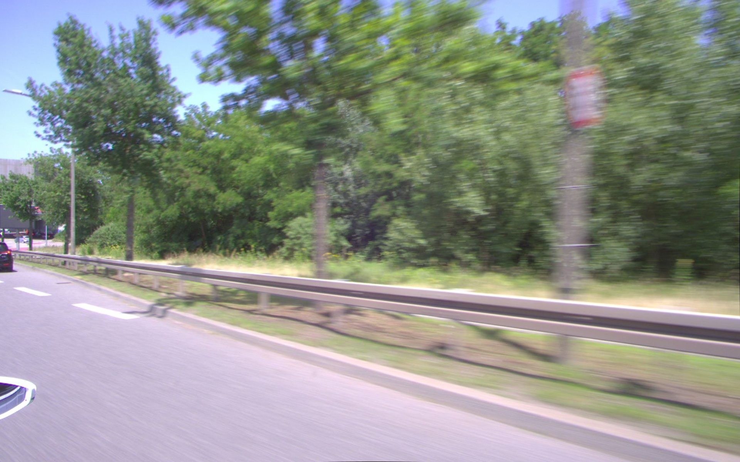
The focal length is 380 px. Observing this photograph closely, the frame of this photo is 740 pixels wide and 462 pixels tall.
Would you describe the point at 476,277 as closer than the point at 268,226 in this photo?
Yes

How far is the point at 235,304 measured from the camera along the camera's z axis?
7.94 m

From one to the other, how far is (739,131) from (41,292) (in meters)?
17.7

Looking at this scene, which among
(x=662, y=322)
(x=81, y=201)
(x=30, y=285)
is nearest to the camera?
(x=662, y=322)

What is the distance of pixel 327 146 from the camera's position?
6.58 metres

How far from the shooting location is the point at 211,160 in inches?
920

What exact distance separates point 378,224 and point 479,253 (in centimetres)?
745

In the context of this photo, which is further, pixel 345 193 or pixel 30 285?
pixel 345 193

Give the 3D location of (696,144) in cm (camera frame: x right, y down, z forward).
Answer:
(712, -196, 827)

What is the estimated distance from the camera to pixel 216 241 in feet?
80.0

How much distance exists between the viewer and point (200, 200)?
2254 centimetres

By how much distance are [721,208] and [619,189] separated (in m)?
2.49

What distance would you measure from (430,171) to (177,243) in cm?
1938

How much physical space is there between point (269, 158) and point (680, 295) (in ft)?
62.1

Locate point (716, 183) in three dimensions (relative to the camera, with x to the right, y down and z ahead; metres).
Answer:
(7.16, -1.10, 7.83)

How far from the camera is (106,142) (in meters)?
16.2

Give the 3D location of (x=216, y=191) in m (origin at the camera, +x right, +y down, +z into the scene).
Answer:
(-9.30, -2.70, 22.92)

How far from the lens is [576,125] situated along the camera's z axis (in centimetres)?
391

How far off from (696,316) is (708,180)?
359 centimetres

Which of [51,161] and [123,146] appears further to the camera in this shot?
[51,161]

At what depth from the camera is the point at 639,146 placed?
1008 centimetres

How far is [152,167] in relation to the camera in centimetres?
1435

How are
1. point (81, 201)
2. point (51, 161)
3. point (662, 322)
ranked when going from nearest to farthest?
1. point (662, 322)
2. point (51, 161)
3. point (81, 201)
